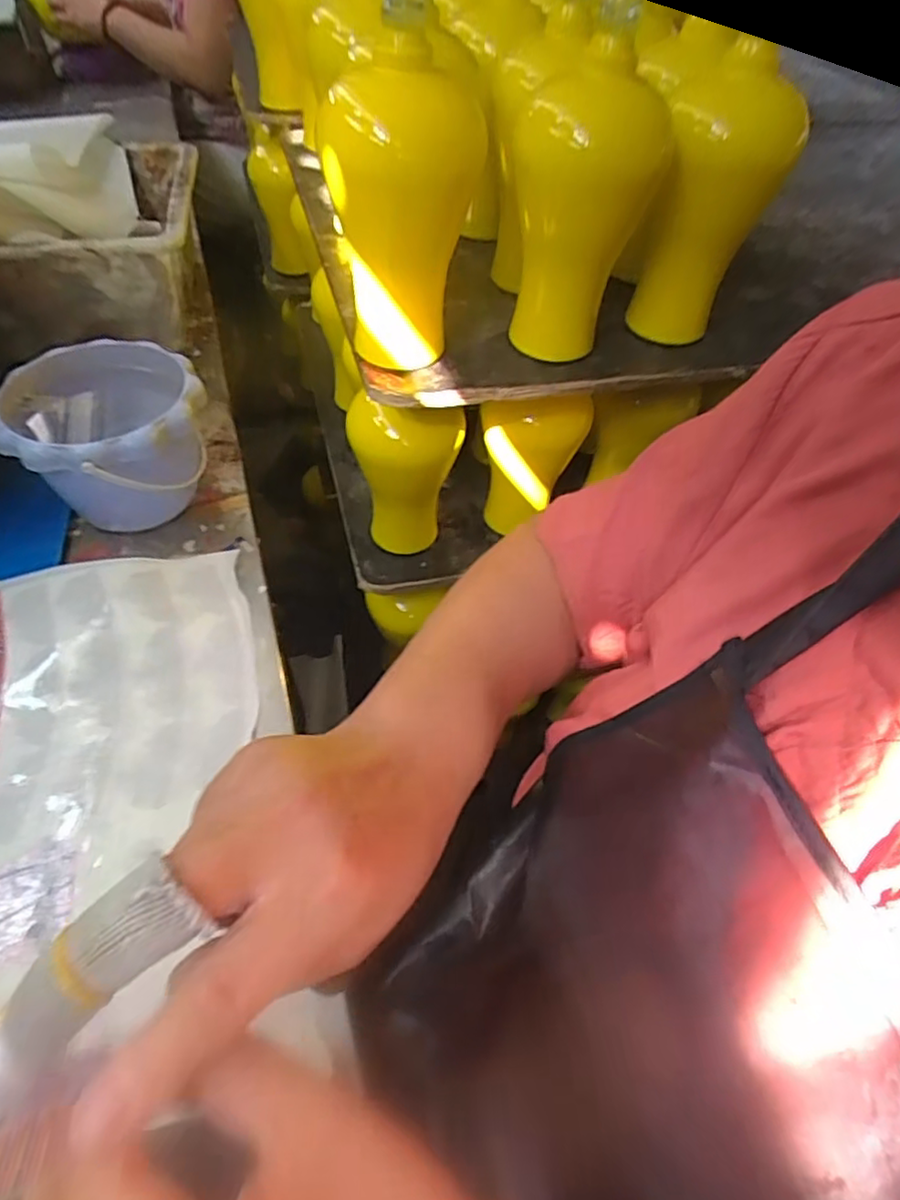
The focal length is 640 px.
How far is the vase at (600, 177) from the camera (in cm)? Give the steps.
Edge pixels: (632, 50), (510, 337)
Physical span ≈ 22.8 cm
Apparent span = √((632 − 510)² + (337 − 50)²) = 312 px
Depth = focal length × physical span / apparent span = 640 × 22.8 / 312 = 46.8 cm
